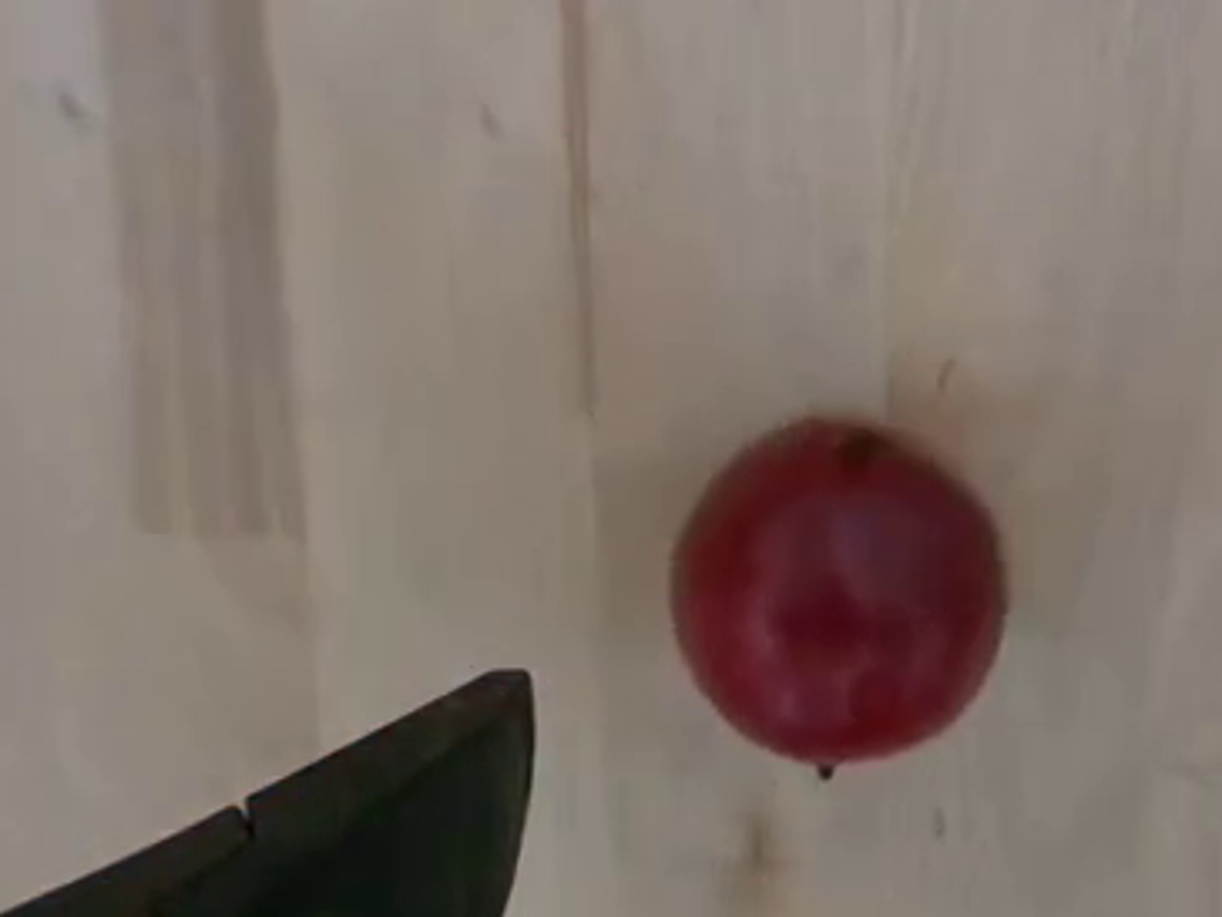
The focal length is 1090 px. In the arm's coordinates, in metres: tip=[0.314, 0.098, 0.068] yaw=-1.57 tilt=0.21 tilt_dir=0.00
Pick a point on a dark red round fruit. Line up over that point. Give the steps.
Dark red round fruit: at (837, 636)
Where the gripper would land: (855, 628)
Error right in the image ≈ -0.002 m
Error up in the image ≈ -0.001 m
Image right, in the arm's axes = (cos(yaw), sin(yaw)) = (cos(-1.57), sin(-1.57)) = (0.001, -1.000)
Image up, in the arm's axes = (-sin(yaw), cos(yaw)) = (1.000, 0.001)
Move = error right × image right + error up × image up = -0.002 × (0.001, -1.000) + (-0.001) × (1.000, 0.001) = (-0.001, 0.002) m
Target = tip + move = (0.314, 0.098) + (-0.001, 0.002) = (0.313, 0.100) m
Distance to move = √((-0.001)² + 0.002²) = 0.002 m
Lined up before the move (within 0.02 m)? 0.002 < 0.02, so yes
